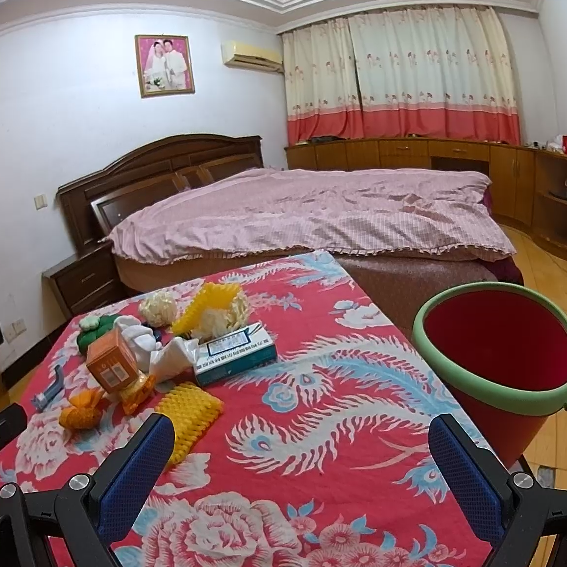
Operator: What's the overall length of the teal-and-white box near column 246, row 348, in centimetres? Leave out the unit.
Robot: 8.8
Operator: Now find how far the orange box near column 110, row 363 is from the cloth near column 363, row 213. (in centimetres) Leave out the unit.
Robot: 87.4
